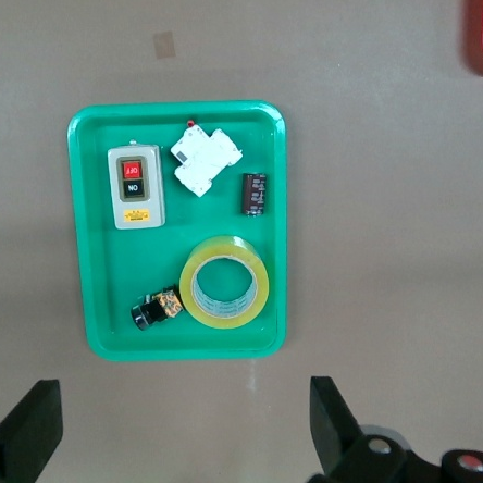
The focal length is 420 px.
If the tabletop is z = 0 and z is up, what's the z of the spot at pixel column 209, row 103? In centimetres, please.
Approximately 2.0 centimeters.

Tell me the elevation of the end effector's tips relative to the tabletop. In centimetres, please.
Approximately 39.8 centimeters.

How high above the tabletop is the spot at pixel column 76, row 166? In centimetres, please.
Approximately 2.7 centimeters.

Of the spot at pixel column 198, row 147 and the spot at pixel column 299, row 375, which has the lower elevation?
The spot at pixel column 299, row 375.

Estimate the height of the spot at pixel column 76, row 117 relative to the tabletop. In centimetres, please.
Approximately 2.6 centimeters.

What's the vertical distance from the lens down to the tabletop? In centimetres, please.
Approximately 54.6 centimeters.

